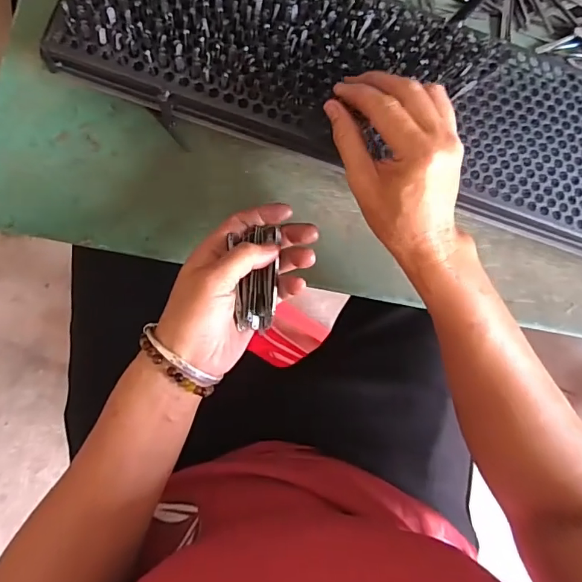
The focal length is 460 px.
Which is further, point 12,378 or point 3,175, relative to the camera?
point 12,378

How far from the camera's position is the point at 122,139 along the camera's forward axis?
15.01 inches

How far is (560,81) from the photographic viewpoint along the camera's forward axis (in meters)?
0.385

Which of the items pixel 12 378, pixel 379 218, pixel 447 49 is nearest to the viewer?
pixel 379 218

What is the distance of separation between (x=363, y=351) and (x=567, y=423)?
177 mm

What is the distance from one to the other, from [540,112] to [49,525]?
0.474 meters

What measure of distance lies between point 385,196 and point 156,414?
20.5cm

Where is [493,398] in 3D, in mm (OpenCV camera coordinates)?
(135, 66, 340)

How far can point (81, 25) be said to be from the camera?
290 mm

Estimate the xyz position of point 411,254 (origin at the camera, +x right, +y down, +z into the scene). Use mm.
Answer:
(79, -29, 313)

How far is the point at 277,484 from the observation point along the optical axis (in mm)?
401

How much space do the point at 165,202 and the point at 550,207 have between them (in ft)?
1.057

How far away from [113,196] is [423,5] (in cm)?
35.2

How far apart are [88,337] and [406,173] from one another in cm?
36.9

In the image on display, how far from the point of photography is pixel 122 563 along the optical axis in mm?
336

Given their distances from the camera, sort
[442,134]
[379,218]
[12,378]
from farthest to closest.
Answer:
[12,378] → [379,218] → [442,134]

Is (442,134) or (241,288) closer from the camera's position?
(442,134)

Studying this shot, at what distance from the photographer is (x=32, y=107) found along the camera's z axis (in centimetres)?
36.4

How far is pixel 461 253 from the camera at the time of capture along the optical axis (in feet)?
1.052

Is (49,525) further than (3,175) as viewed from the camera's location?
No

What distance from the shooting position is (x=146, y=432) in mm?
315

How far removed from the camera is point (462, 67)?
1.125ft

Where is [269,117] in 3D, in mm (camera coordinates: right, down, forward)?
(-17, -135, 334)
